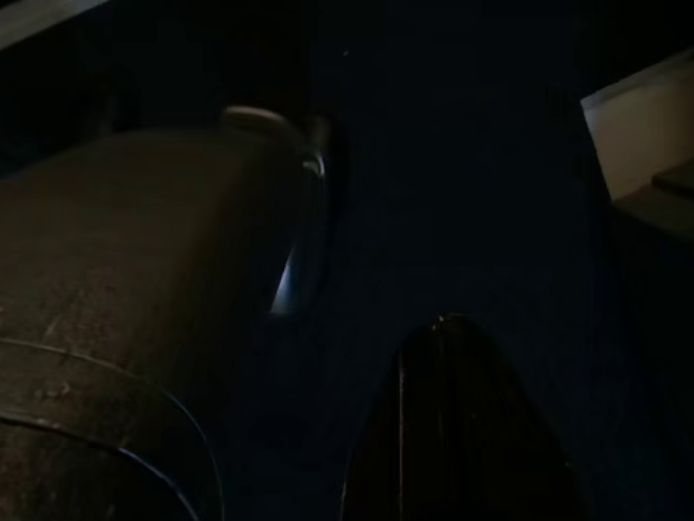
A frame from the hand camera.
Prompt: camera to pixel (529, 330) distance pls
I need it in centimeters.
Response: Roughly 66.6 cm.

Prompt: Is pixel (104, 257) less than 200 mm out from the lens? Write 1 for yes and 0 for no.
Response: 1

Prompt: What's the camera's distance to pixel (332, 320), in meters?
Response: Somewhere near 0.664 m.

